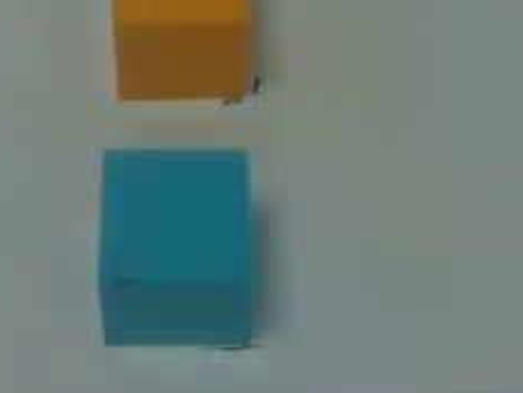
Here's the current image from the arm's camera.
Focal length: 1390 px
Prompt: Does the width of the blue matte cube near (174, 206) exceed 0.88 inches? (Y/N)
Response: Y

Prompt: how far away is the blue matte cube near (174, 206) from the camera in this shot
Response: The camera is 37.2 centimeters from the blue matte cube near (174, 206).

